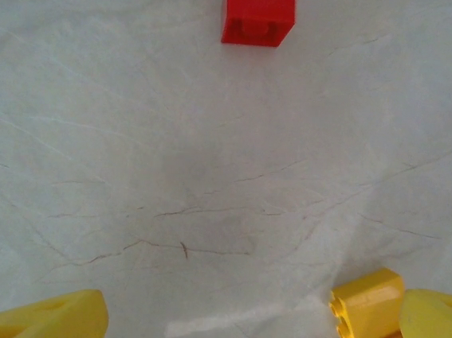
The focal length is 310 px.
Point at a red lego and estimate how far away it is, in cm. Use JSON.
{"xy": [256, 20], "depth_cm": 14.0}
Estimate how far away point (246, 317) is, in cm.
18.1
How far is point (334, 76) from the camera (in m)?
0.179
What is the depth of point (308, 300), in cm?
18.7
